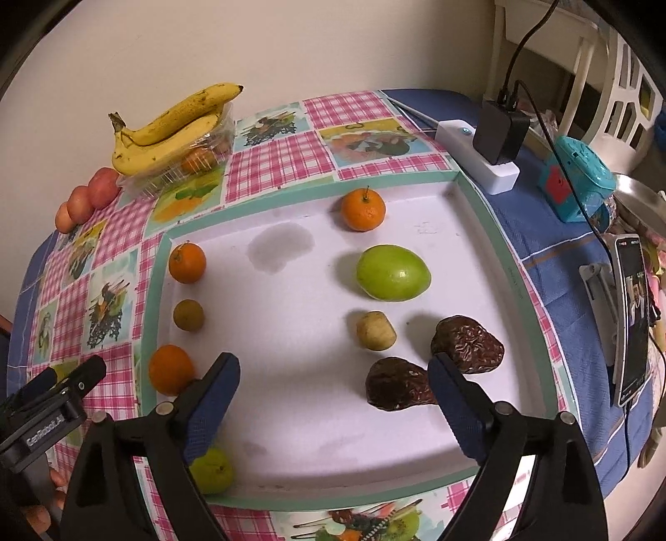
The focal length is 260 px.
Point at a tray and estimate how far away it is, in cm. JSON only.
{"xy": [278, 294], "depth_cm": 19.5}
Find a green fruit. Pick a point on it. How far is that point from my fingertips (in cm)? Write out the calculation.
Where the fingertips would meet: at (333, 356), depth: about 12.9 cm
Green fruit: at (389, 273), depth: about 15.6 cm
Forward = object depth - fingertip depth = 15.6 - 12.9 = 2.7 cm
Right of the fingertips: about 3.5 cm
Down from the fingertips: about -4.4 cm
Total distance = sqrt(forward^2 + right^2 + down^2) = sqrt(2.7^2 + 3.5^2 + (-4.4)^2) = 6.2 cm
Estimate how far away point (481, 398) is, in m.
0.071
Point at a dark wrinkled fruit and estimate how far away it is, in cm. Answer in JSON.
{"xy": [461, 337], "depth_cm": 13.5}
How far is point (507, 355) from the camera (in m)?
0.152
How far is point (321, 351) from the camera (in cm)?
17.2
